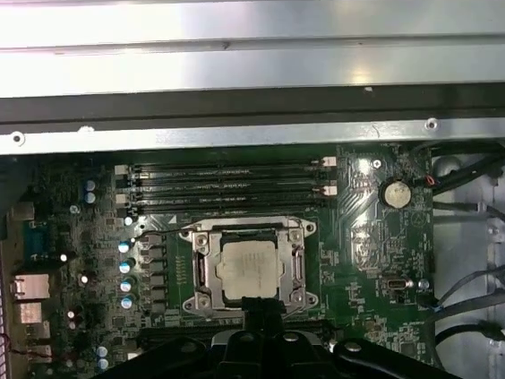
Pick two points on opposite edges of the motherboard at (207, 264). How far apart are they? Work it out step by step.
Physical size ≈ 30.7 cm
Opposite edges: (16, 273), (432, 254)
Apparent size = √((432 − 16)² + (273 − 254)²) = 416 px
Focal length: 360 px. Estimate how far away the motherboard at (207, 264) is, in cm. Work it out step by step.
Depth = focal length × physical size ÷ apparent size = 360 × 30.7 ÷ 416 = 26.6 cm
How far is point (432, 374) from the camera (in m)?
0.09
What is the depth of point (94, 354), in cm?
27.0
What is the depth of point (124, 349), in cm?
26.9
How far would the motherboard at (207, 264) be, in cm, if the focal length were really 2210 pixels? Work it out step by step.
Depth = focal length × physical size ÷ apparent size = 2210 × 30.7 ÷ 416 = 163.1 cm
